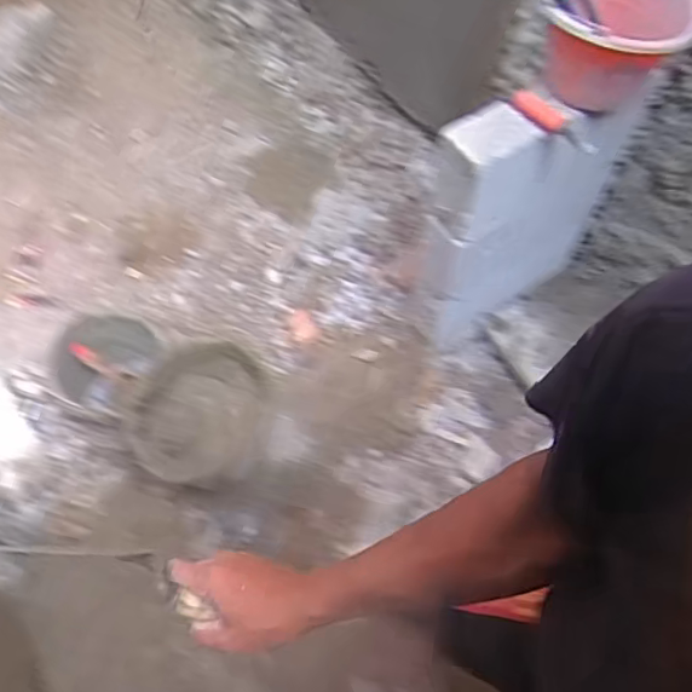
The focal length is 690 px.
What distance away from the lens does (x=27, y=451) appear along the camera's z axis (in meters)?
1.405

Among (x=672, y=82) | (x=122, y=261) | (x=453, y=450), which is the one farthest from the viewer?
(x=122, y=261)

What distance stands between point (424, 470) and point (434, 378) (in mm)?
206

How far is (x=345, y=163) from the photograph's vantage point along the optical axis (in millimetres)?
1772

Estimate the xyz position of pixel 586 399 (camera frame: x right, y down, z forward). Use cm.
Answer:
(11.0, 2.5, 31.6)

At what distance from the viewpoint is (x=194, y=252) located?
1.678 meters

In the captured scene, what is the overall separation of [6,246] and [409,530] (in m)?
1.441

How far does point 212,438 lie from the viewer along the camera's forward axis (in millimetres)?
1355

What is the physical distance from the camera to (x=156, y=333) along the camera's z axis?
4.743 feet

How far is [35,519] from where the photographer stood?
129.8 cm

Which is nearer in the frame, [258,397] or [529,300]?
[258,397]

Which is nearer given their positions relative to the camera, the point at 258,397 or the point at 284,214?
the point at 258,397

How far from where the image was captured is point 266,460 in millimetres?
1399

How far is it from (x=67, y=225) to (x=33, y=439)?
560 mm

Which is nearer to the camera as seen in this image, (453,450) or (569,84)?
(569,84)

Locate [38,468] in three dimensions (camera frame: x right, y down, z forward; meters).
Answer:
(-0.619, 0.247, 1.380)

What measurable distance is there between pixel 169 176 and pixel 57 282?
15.53 inches

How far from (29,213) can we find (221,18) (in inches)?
31.30

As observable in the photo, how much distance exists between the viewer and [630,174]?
1307 mm

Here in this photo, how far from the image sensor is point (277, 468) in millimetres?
1405

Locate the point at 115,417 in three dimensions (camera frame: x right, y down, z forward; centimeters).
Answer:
(-45.5, 14.2, 135.5)

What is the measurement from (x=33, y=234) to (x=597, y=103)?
129.4cm

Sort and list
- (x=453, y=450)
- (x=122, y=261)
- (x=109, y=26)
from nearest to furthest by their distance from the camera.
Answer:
(x=453, y=450) → (x=122, y=261) → (x=109, y=26)
